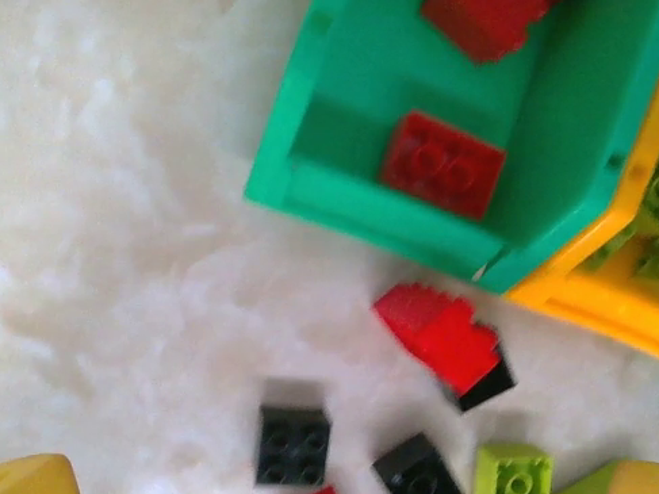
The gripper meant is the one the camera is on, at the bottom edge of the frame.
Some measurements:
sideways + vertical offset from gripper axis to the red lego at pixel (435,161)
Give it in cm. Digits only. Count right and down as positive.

4.0, -2.1

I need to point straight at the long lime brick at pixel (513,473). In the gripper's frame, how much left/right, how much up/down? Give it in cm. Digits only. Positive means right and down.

8.6, 12.5

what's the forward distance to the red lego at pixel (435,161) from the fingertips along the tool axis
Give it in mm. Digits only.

163

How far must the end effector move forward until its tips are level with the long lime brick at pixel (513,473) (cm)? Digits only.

12.9

